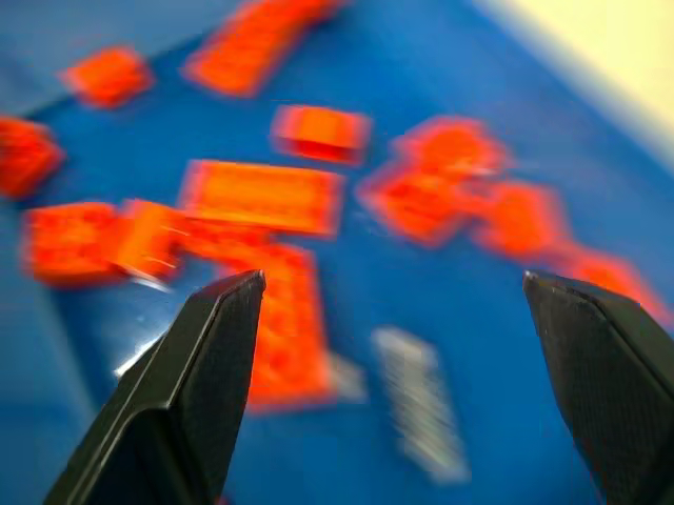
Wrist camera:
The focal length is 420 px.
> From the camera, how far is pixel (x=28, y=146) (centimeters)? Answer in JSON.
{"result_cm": 19.2}
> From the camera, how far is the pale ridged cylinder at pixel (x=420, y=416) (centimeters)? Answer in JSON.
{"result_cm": 14.8}
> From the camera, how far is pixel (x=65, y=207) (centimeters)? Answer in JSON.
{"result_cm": 17.4}
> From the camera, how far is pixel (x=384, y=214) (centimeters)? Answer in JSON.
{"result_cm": 18.6}
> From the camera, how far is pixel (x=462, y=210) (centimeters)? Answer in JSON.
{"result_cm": 18.5}
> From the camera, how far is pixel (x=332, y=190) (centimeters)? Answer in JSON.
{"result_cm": 19.0}
